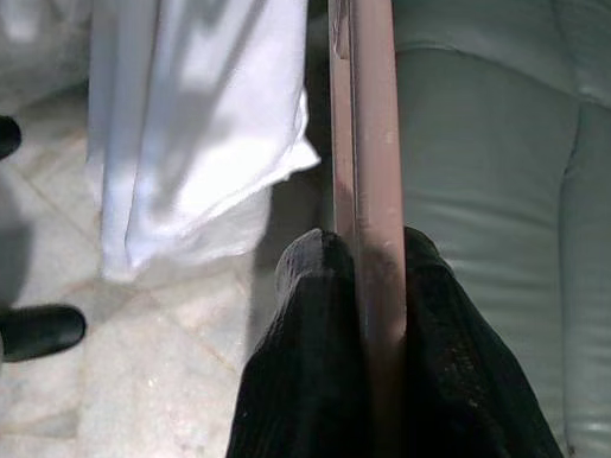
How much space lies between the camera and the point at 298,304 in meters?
0.07

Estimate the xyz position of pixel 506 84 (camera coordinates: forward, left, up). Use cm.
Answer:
(49.1, -21.2, 15.2)

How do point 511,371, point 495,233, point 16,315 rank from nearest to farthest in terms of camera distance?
1. point 511,371
2. point 495,233
3. point 16,315

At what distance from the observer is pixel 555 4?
1.865 feet

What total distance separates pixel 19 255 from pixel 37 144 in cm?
16.7

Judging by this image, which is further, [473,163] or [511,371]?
[473,163]

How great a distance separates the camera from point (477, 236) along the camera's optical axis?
1.480 ft

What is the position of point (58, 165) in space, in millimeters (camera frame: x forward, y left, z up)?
(721, 369, 95)

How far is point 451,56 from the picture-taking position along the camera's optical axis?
0.47 m

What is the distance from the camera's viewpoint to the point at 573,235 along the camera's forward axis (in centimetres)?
51.3

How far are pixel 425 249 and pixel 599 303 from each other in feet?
1.73

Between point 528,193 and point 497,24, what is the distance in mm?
186

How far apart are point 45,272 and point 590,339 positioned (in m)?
0.70

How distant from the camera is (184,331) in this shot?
2.398 ft

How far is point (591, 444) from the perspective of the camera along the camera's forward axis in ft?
1.57

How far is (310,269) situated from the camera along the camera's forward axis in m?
0.08

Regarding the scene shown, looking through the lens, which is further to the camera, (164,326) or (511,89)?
(164,326)
